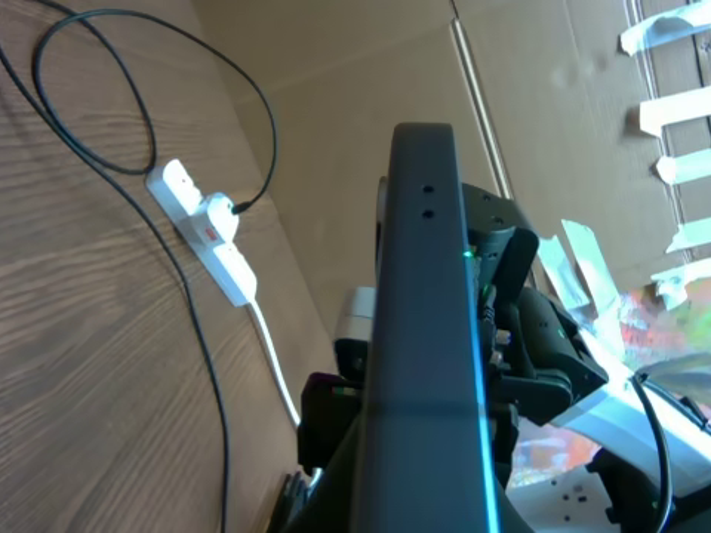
In terms of distance from the camera, does the spot at 258,397 exceed the spot at 603,311? Answer: No.
Please determine whether the spot at 496,293 is closer to the camera than the spot at 587,280. Answer: Yes.
Depth-wise, how much farther is the spot at 254,40 than the spot at 339,464? Round it. Write numbers in words. Answer: Eighty-three centimetres.
What depth would a depth sensor at the camera report for the spot at 496,59? Round it. Write numbers in words. Answer: Eighty-five centimetres.
How far does the spot at 496,59 sit from the spot at 587,280? Round it. Write numbers in words. Answer: Forty-seven centimetres.
